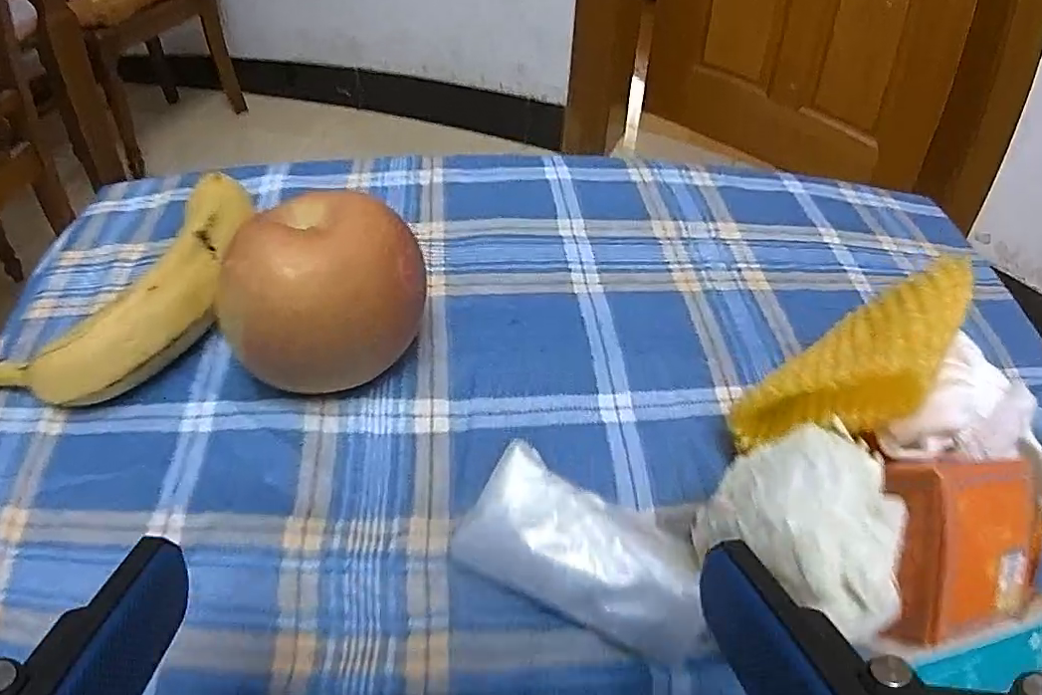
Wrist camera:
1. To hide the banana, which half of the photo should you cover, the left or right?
left
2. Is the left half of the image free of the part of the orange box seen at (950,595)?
yes
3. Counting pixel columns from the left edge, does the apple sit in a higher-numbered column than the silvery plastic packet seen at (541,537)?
no
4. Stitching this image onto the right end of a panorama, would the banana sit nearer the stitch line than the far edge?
yes
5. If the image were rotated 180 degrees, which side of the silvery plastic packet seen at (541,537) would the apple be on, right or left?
right
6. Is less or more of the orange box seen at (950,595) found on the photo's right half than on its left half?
more
